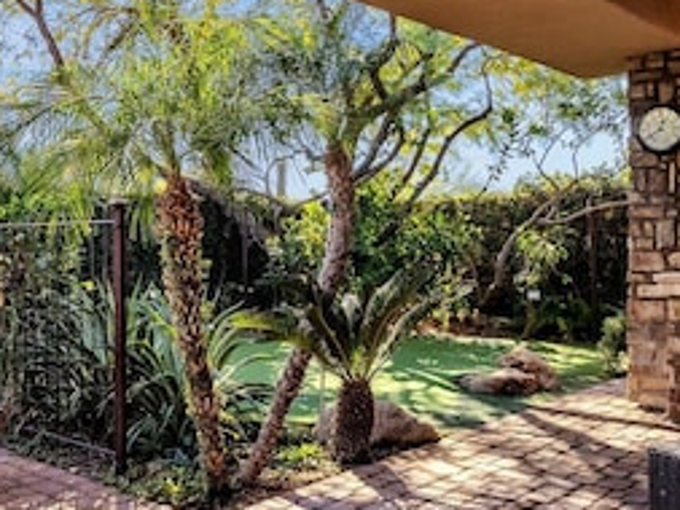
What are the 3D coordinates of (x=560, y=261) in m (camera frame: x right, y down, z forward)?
(2.78, 0.07, 10.98)

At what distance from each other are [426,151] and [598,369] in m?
3.10

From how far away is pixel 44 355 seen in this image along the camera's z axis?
18.3 ft

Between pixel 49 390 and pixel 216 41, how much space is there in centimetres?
285

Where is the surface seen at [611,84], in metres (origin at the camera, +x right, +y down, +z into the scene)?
(3.06, -1.96, 9.77)

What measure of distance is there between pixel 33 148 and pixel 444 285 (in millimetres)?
2913

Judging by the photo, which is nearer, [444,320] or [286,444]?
[286,444]

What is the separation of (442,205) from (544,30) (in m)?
5.61

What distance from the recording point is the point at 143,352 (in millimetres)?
5466

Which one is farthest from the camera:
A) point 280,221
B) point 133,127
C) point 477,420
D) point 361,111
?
point 280,221

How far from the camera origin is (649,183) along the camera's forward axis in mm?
6885

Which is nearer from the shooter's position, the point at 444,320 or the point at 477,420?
the point at 477,420

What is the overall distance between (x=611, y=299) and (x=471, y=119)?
126 inches

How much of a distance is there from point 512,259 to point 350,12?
6415 mm

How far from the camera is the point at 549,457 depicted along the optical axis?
17.1ft

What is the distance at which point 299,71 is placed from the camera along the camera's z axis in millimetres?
4991

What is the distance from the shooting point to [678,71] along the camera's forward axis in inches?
263

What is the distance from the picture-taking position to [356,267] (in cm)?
1078

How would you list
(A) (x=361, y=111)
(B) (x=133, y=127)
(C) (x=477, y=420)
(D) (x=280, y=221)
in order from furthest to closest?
1. (D) (x=280, y=221)
2. (C) (x=477, y=420)
3. (A) (x=361, y=111)
4. (B) (x=133, y=127)

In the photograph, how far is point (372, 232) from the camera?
10.1m

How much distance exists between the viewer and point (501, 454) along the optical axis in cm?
526

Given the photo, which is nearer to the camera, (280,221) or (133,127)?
(133,127)

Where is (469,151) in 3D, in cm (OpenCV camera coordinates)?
(152, -125, 1016)
